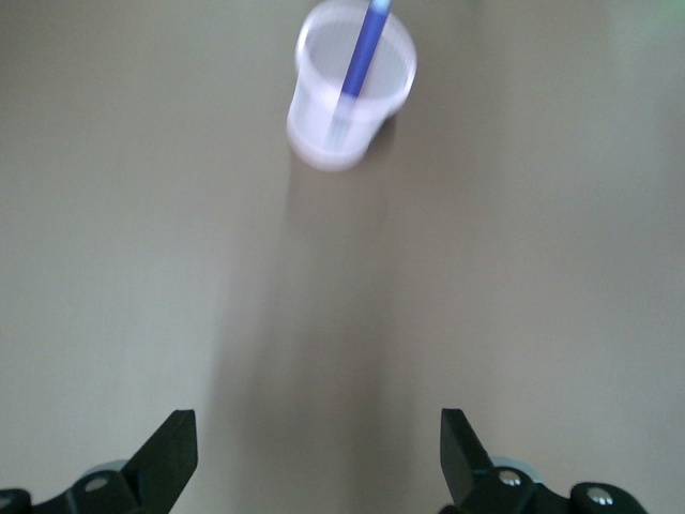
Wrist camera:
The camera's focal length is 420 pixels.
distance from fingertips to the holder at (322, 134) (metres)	0.240
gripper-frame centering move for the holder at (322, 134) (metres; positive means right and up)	(-0.009, 0.150)
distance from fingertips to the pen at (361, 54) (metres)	0.227
